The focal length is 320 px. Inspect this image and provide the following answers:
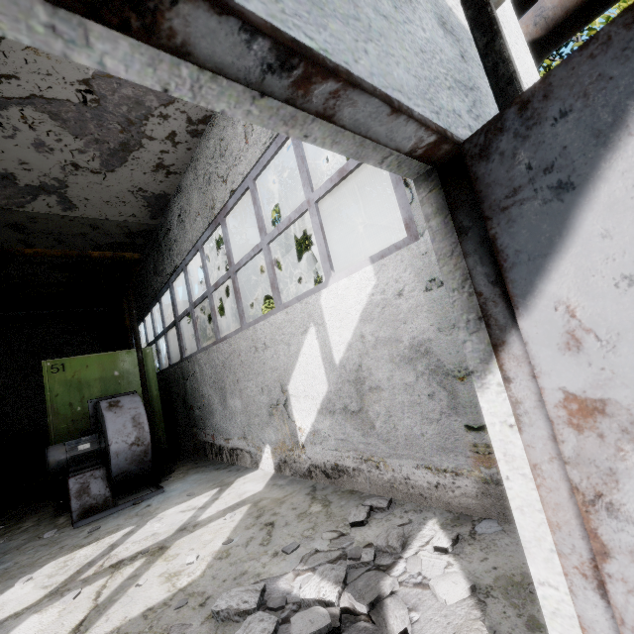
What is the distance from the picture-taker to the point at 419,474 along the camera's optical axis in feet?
10.8

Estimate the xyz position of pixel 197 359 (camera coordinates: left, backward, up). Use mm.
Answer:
(3030, -8047, -1069)

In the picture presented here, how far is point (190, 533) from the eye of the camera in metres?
3.93

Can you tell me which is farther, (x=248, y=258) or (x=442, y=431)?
(x=248, y=258)

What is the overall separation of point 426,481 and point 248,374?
3744mm

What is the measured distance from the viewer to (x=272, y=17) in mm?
521

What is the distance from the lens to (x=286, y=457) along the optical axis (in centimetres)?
523

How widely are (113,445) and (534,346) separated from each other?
261 inches

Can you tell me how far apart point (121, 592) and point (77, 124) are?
7.23 meters

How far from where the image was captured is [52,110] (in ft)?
17.9

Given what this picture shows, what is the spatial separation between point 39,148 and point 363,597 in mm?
8632

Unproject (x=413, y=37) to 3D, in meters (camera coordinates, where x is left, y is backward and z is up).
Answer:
(-0.28, -0.92, 0.81)

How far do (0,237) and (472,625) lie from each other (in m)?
12.2

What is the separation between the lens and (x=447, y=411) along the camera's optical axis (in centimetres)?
302

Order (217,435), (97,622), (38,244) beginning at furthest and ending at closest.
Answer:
1. (38,244)
2. (217,435)
3. (97,622)

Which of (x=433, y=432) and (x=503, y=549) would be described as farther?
(x=433, y=432)

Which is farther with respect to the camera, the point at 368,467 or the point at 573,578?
the point at 368,467

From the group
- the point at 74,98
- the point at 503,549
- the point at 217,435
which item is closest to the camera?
the point at 503,549

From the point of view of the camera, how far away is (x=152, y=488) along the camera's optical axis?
21.0 feet

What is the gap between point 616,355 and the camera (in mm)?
677

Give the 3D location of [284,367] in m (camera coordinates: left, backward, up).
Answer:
(0.51, -5.06, -0.80)

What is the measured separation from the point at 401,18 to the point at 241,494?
18.1 ft

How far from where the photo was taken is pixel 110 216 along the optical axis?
877 centimetres
